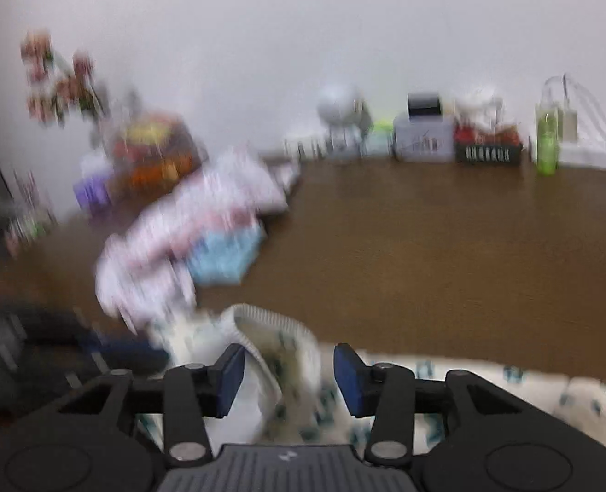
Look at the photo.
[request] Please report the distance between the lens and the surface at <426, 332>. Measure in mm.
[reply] ~243 millimeters
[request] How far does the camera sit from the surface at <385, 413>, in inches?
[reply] ~2.7 inches
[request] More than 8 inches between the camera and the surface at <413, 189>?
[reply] yes
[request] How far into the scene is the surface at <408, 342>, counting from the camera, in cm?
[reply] ~23.9 centimeters
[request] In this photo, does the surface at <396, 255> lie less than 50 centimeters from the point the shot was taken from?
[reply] yes
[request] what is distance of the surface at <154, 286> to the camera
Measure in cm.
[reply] ~34.9 centimeters
